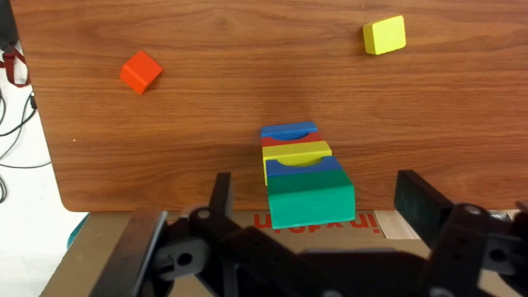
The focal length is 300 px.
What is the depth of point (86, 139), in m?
0.354
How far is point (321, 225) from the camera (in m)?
0.395
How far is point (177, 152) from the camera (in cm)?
36.0
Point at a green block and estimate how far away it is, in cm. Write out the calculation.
Position in the image: (311, 206)
Edges: (269, 203), (354, 194)
Span in the image = √((354 - 269)² + (203 - 194)²) = 85 px
Physical span ≈ 6.0 cm
Distance from the camera = focal length × physical span / span in the image = 300 × 6.0 / 85 = 21.2 cm
